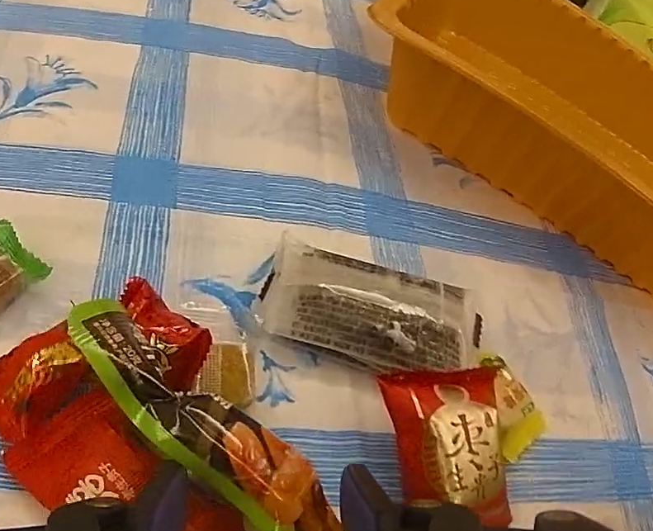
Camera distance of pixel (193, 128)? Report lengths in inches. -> 11.0 inches
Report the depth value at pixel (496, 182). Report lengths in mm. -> 328 millimeters
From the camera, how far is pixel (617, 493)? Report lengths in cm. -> 23.9 centimeters
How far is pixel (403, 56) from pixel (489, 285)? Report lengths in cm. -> 11.8 centimeters
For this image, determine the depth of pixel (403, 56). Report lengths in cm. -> 29.1 centimeters
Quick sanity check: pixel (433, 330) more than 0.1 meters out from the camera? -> yes
